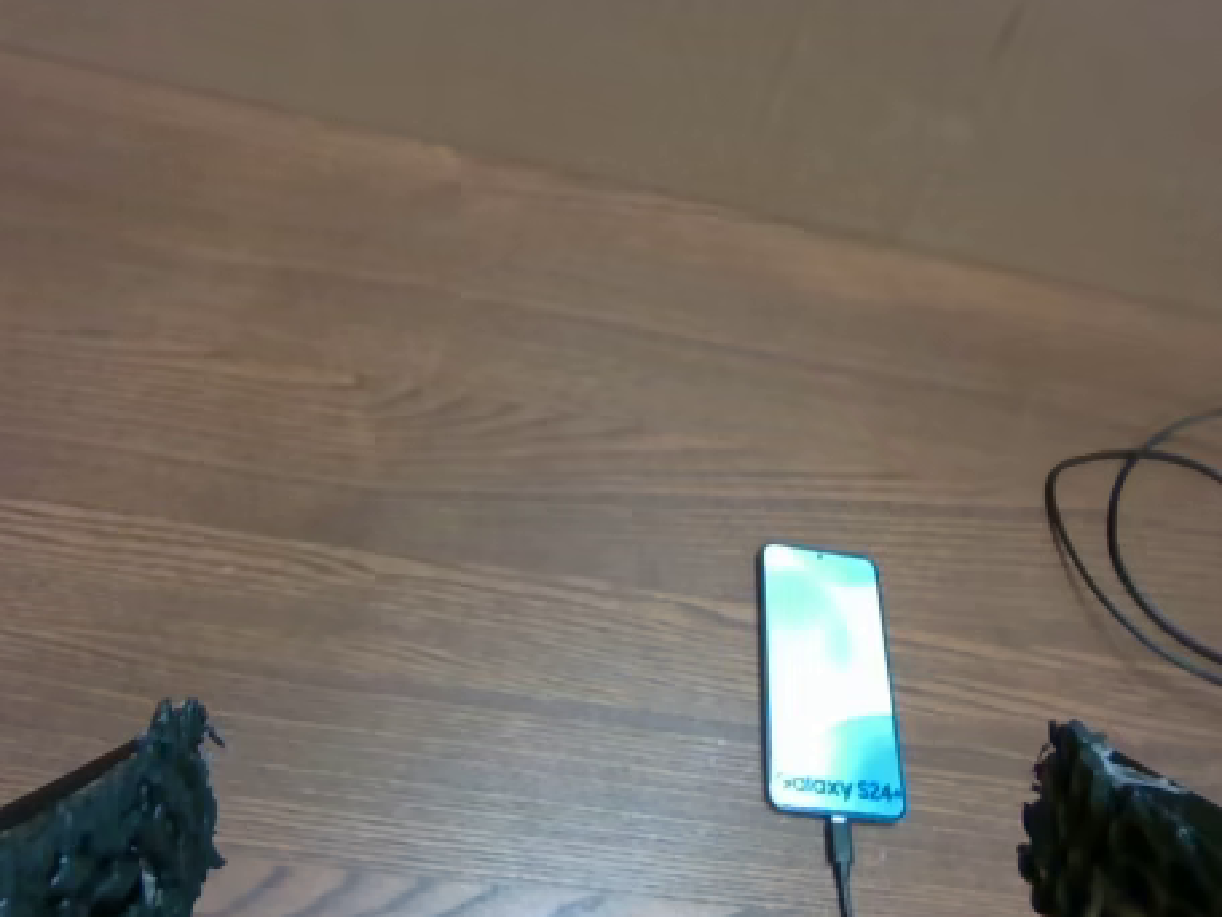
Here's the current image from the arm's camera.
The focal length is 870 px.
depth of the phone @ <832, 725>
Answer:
The phone @ <832, 725> sits about 47.1 cm away.
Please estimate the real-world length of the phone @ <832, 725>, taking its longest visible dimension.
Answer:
Probably 15.4 cm.
